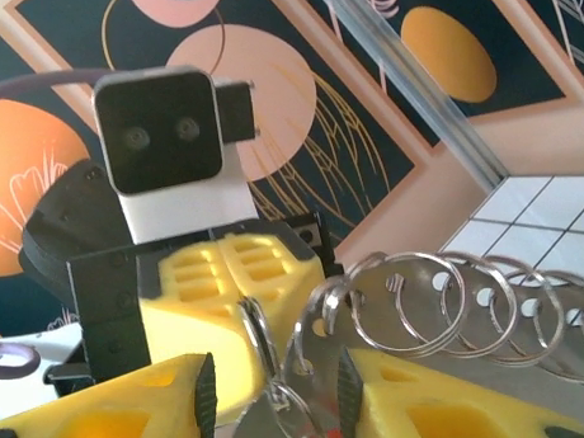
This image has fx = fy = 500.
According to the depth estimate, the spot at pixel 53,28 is 707 mm from the camera.
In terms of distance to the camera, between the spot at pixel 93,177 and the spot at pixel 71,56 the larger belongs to the spot at pixel 71,56.
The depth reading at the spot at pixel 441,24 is 717 mm.
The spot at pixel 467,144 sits 873 mm from the camera.
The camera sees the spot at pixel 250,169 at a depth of 803 mm.
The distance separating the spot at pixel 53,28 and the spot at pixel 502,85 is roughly 660 mm.
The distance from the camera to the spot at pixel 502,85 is 724 mm.
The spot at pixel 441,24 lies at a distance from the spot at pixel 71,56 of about 544 mm.
